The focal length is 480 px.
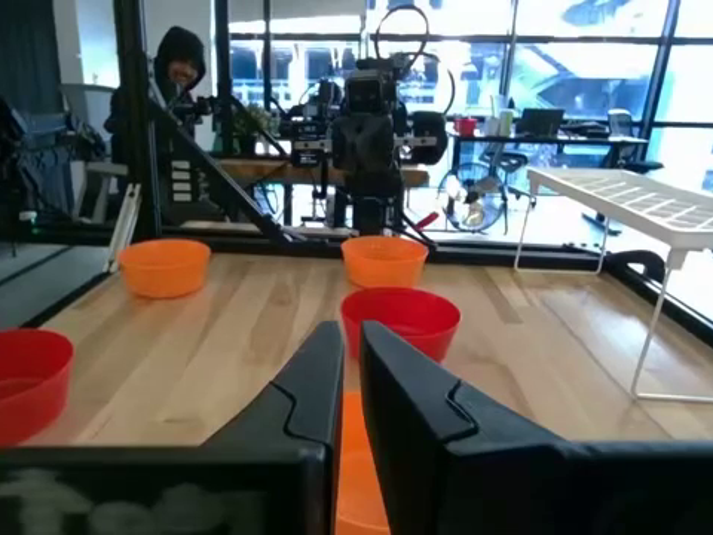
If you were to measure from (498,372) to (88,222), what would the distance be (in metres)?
0.715

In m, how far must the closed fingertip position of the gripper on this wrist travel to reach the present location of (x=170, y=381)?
0.362

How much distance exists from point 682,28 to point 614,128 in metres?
0.789

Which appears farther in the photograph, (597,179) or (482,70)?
(482,70)

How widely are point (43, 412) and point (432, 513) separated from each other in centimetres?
37.8

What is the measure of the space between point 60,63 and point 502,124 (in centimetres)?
317.7

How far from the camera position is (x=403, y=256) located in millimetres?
691

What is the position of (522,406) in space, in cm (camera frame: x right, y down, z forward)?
(13.9, 11.7, 42.1)

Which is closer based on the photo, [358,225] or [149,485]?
[149,485]

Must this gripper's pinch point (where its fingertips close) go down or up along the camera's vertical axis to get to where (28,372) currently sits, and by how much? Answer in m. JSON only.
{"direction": "down", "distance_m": 0.073}

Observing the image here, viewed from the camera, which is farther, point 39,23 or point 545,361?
point 39,23

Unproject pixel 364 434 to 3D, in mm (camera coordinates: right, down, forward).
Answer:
(5, 118, 344)

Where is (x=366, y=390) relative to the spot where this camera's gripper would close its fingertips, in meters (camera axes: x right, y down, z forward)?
(0.001, 0.007, -0.012)

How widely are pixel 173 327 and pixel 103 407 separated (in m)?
0.148

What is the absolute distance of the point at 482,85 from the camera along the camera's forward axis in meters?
3.688

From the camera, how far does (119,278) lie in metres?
0.645

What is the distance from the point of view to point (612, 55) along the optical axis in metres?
3.689

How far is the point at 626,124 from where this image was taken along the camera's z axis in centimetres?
379.7

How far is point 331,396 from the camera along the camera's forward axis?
71 mm

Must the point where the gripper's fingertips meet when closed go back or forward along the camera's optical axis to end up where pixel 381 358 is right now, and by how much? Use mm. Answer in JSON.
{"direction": "back", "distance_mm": 23}

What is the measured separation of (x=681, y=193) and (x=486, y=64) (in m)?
3.466

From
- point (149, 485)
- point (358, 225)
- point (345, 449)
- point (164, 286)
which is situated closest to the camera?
point (149, 485)

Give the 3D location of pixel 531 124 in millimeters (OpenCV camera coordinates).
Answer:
(1258, -1041, 3617)

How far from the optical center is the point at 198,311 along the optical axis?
56.1cm

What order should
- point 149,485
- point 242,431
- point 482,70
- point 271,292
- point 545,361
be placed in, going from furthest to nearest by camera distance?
1. point 482,70
2. point 271,292
3. point 545,361
4. point 242,431
5. point 149,485

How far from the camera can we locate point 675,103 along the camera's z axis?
376.3 cm

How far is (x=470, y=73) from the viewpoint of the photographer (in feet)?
12.017
